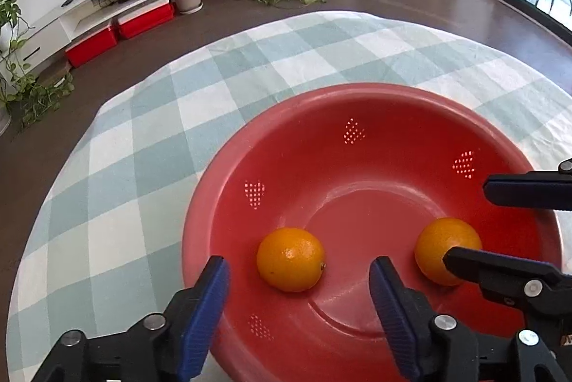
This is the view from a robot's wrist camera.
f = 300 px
Q1. Horizontally in the photo, is the path from the green-and-white checked cloth @ x=101, y=262 to the red colander bowl @ x=357, y=165 to the right or to the left?
A. left
B. right
A1. B

Q2. Direction in the image for moving the red colander bowl @ x=357, y=165 to the green-and-white checked cloth @ x=101, y=262? Choose up or down.
A. up
B. down
A2. B

Q3. Picture-wise, is the orange @ x=290, y=257 up or down from the red colander bowl @ x=357, y=165?
A. down
B. up
A3. A

